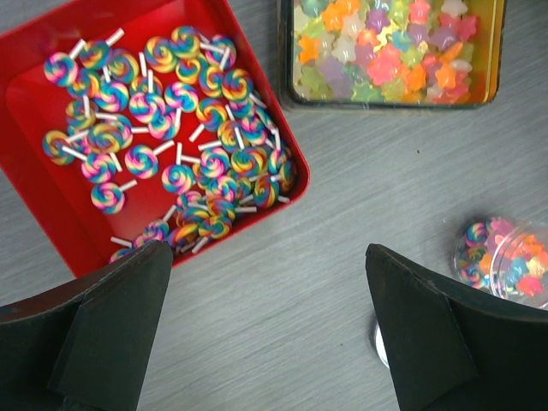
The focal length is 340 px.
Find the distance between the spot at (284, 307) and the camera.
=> I'd estimate 12.5 in.
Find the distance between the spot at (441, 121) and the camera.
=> I'd estimate 12.5 in.
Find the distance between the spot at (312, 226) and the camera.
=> I'd estimate 12.3 in.
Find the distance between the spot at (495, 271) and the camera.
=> I'd estimate 11.8 in.
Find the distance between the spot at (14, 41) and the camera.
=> I'd estimate 8.7 in.
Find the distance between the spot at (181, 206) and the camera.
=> I'd estimate 11.1 in.
